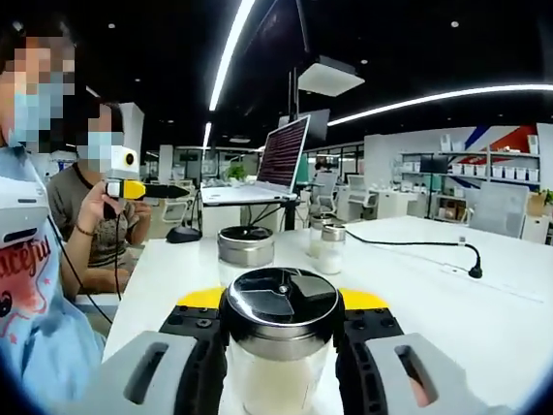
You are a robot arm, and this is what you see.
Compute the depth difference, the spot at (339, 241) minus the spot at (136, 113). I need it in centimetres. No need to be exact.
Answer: -299 centimetres
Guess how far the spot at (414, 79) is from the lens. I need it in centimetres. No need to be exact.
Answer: 241 centimetres
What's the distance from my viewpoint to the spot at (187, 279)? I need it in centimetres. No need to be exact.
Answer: 32 centimetres
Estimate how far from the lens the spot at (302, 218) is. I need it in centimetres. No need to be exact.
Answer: 224 centimetres
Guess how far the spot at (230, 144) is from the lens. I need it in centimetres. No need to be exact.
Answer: 487 centimetres
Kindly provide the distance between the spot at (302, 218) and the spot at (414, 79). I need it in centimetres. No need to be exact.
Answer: 313 centimetres
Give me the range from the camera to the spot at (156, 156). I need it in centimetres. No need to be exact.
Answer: 441 centimetres
